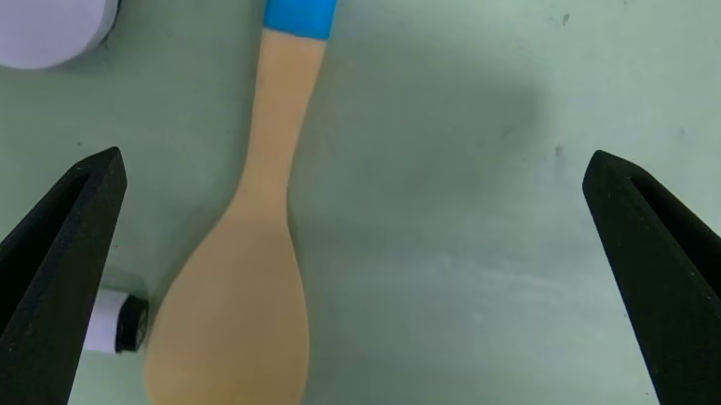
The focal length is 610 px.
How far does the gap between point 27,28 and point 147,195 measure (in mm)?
48

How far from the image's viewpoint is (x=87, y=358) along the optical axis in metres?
0.155

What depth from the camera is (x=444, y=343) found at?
0.162 m

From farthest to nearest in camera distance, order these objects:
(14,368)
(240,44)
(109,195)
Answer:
(240,44) > (109,195) > (14,368)

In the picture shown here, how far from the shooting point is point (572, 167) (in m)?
0.151

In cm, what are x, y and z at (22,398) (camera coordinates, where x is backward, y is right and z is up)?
(-7.0, -4.1, -2.4)

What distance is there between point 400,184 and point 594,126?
0.156 feet

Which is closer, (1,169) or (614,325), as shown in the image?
(1,169)

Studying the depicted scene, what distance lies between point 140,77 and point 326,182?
0.164 ft

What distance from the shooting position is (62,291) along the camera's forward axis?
0.274 ft

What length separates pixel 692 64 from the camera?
146mm

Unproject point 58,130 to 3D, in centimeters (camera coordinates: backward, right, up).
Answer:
(-13.7, -7.2, 1.7)

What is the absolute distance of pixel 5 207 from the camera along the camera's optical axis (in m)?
0.141

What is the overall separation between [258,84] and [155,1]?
30 millimetres

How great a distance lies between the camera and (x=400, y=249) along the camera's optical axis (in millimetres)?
153

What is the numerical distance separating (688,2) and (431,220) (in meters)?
0.075

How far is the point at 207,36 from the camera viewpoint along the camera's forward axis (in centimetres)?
13.4

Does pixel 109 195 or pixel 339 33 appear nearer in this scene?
pixel 109 195

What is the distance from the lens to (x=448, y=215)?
0.152 meters

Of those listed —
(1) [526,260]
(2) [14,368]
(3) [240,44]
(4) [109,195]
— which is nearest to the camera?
(2) [14,368]

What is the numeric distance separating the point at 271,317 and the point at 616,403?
9.7 cm

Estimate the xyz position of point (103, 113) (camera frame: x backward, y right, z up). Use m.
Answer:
(-0.137, -0.061, 0.021)

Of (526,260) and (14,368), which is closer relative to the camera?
(14,368)
